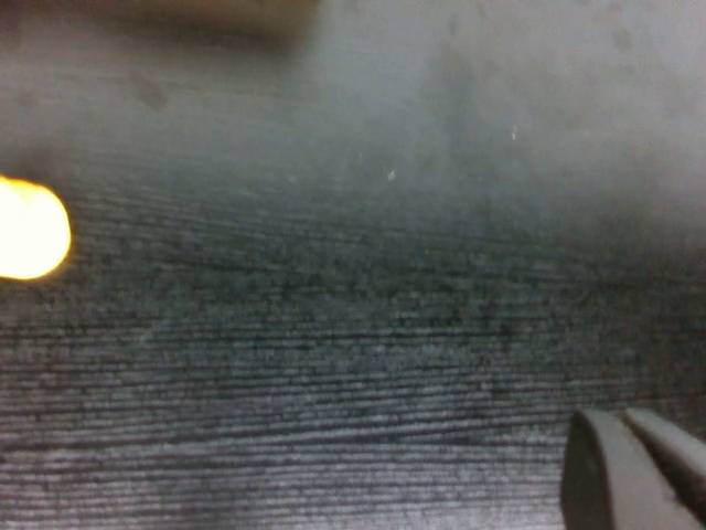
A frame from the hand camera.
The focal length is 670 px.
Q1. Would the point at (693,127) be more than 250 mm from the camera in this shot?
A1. yes

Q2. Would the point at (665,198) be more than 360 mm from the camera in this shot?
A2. yes

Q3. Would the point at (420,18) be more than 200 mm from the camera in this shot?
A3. yes

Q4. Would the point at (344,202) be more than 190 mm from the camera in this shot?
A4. yes

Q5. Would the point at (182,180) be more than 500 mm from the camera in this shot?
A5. no

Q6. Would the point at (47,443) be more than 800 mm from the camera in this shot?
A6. no

